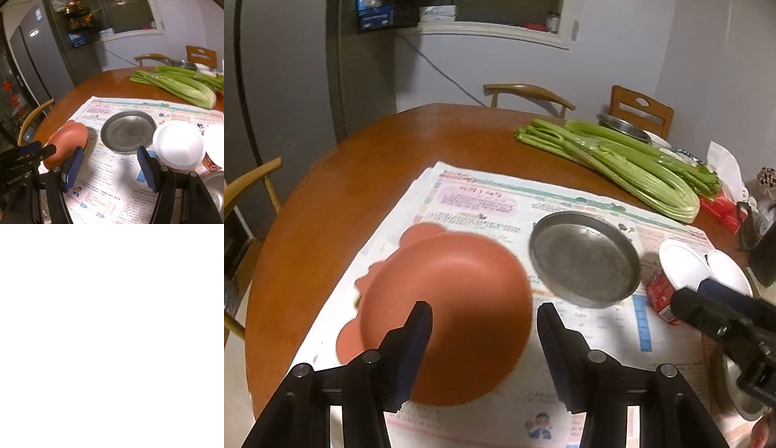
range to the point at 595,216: 326 millimeters.
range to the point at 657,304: 235 millimeters.
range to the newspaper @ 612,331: 217 millimeters.
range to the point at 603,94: 1265 millimeters.
